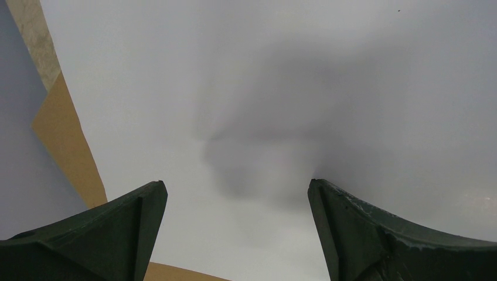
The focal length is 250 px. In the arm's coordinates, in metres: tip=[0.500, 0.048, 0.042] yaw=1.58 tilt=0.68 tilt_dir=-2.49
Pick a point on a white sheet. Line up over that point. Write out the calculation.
White sheet: at (244, 96)
Spot straight below the gripper: (256, 170)
Offset right in the picture ≈ -0.009 m
Offset up in the picture ≈ 0.048 m
Picture right, in the arm's axes = (cos(yaw), sin(yaw)) = (cos(1.58), sin(1.58)) = (-0.009, 1.000)
Picture up, in the arm's axes = (-sin(yaw), cos(yaw)) = (-1.000, -0.009)
Move = offset right × picture right + offset up × picture up = -0.009 × (-0.009, 1.000) + 0.048 × (-1.000, -0.009) = (-0.048, -0.009) m
Target = tip + move = (0.500, 0.048) + (-0.048, -0.009) = (0.452, 0.039) m
Distance to move = √((-0.048)² + (-0.009)²) = 0.049 m
Already lined up (within 0.02 m)? 0.049 ≥ 0.02, so no
